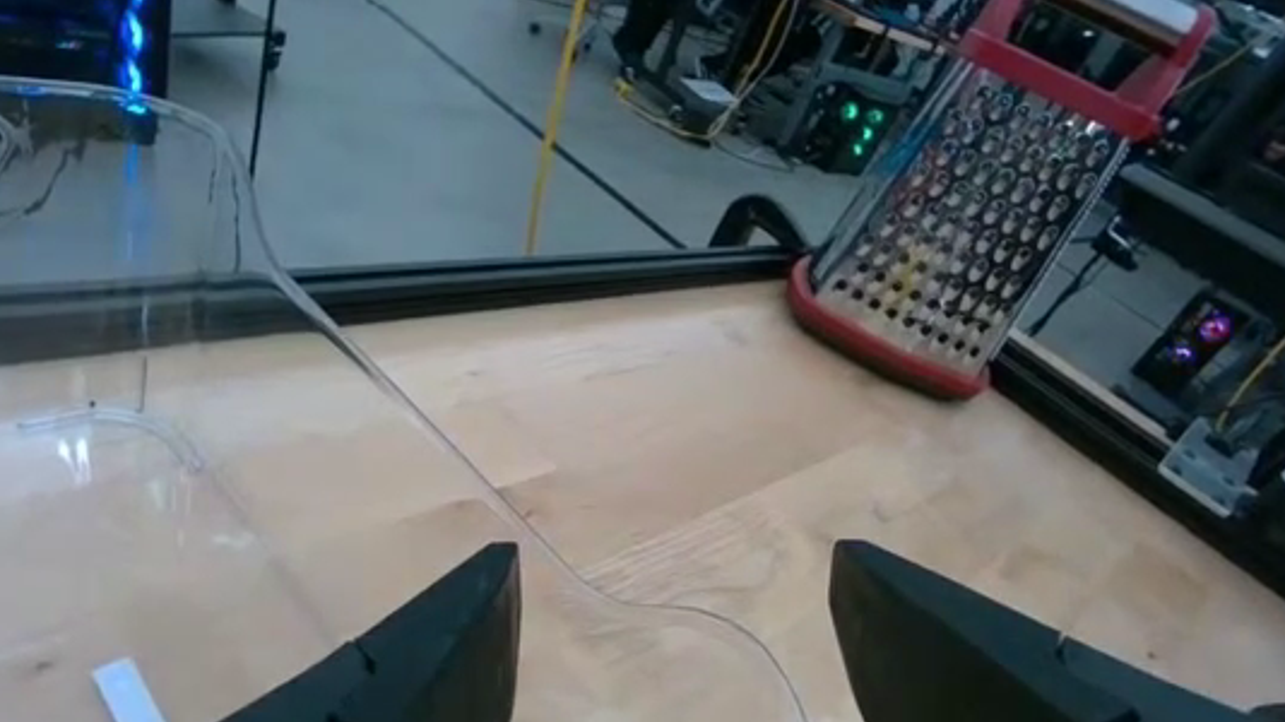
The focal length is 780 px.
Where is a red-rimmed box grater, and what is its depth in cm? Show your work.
Pixel: (949, 234)
Edge pixels: (920, 110), (1082, 218)
Apparent size = √((1082 - 920)² + (218 - 110)²) = 195 px
Real size ≈ 11.9 cm
Distance from the camera = focal length × real size / apparent size = 780 × 11.9 / 195 = 47.6 cm
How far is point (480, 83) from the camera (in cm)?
363.2
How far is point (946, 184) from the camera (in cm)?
47.8
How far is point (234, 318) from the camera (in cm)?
32.0
